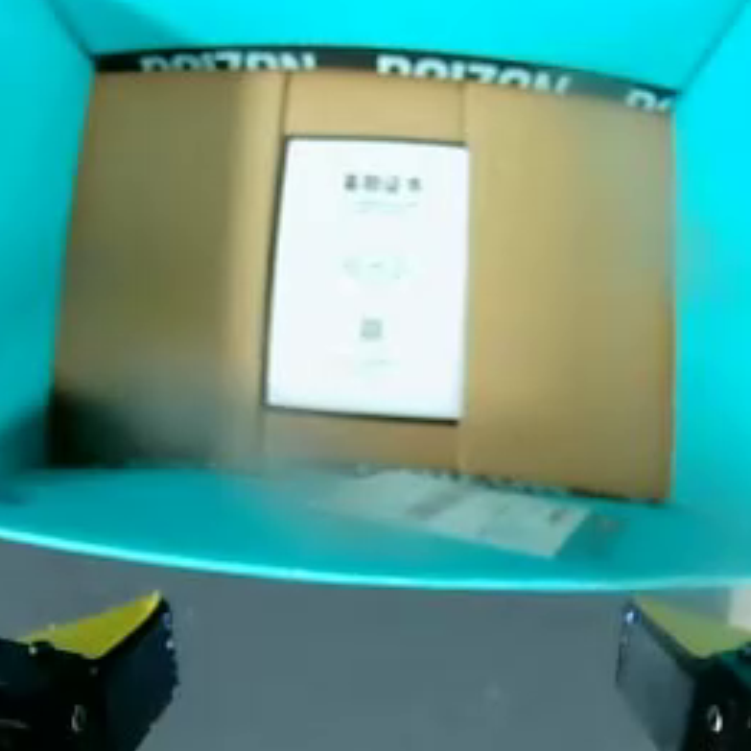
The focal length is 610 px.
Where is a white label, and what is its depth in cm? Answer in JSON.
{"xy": [369, 280], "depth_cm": 34.5}
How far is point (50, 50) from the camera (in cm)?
27.5
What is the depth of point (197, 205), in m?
0.341
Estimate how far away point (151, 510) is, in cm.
24.1
